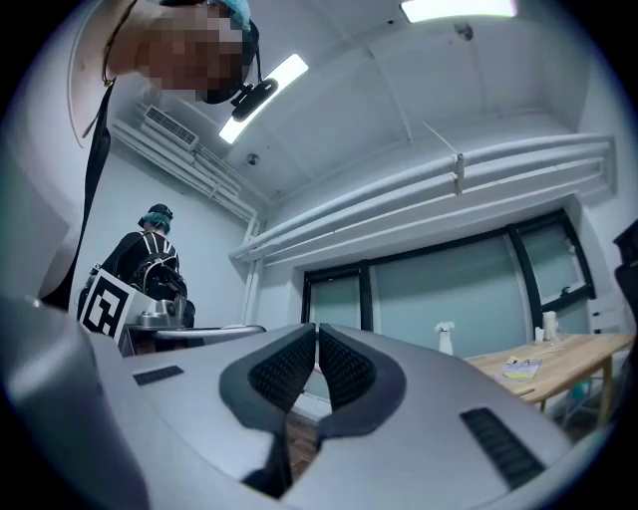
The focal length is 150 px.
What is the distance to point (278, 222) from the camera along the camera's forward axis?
244.0 centimetres

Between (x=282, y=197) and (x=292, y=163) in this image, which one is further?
(x=282, y=197)

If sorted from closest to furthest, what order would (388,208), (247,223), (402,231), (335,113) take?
(388,208), (402,231), (335,113), (247,223)

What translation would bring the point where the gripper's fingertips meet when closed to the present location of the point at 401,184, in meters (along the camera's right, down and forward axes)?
(0.579, -0.524, 0.836)

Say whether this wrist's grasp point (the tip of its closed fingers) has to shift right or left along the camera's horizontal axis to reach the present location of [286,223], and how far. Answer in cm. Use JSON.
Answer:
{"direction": "left", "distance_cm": 34.1}

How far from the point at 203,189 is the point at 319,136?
1824 millimetres

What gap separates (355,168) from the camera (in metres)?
1.878

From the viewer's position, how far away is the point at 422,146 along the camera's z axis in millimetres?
1365

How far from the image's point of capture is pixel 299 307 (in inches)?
73.60

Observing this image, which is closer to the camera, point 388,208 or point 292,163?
point 388,208

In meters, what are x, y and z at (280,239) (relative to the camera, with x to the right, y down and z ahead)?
(-0.488, -0.139, 1.790)

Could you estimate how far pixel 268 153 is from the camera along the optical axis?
6.409 ft

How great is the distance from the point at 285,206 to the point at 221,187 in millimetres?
1073

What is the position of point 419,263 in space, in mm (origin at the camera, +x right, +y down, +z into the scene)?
(1016, 130, 1387)

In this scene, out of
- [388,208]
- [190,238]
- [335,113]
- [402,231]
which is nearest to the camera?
[388,208]

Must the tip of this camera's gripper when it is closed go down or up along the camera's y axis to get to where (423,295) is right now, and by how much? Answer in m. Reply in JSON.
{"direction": "down", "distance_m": 0.375}

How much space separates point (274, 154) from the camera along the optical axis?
77.47 inches

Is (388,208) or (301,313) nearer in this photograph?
(388,208)

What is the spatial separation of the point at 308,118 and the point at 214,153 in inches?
62.20

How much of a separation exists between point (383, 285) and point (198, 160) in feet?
9.778

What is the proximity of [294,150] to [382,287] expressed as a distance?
6.991ft

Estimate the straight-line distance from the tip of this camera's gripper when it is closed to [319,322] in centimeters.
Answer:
186.9

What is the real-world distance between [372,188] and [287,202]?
184.8 centimetres

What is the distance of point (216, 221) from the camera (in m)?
2.130

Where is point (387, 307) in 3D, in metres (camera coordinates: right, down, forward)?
(0.680, 0.577, 1.410)

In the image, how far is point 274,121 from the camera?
60.01 inches

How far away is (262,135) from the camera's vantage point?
5.590ft
